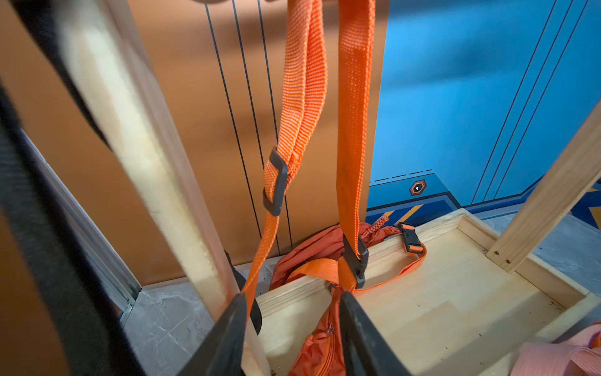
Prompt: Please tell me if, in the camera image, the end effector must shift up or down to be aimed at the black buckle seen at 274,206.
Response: up

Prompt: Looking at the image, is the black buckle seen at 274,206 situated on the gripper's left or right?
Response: left

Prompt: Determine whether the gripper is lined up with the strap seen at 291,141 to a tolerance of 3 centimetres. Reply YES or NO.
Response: NO

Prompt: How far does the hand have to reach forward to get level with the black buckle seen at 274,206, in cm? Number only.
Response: 3.3

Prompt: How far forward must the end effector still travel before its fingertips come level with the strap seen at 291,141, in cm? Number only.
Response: 3.9

